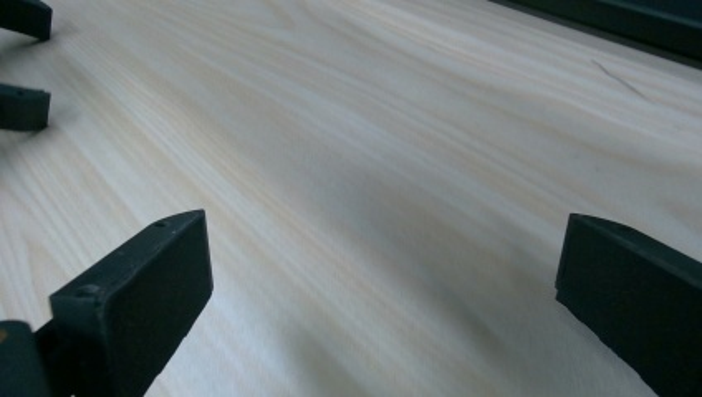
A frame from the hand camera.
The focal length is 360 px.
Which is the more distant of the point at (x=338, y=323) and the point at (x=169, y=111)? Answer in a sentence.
Between the point at (x=169, y=111) and the point at (x=338, y=323), the one that lies farther from the camera is the point at (x=169, y=111).

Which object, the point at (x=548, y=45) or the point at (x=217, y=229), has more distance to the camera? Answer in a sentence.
Comparing the point at (x=217, y=229) and the point at (x=548, y=45), the more distant object is the point at (x=548, y=45).

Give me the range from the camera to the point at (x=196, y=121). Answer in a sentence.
The range from the camera to the point at (x=196, y=121) is 0.182 metres.

